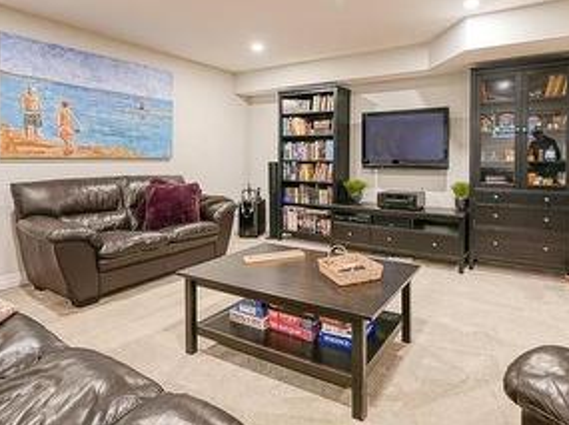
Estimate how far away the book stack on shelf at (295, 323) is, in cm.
184.8
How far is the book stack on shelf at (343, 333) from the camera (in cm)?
177.9
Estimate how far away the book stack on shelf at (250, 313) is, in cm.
195.8
